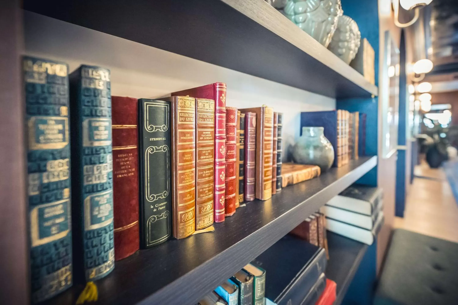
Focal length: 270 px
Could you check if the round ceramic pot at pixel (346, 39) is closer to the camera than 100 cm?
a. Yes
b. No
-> a
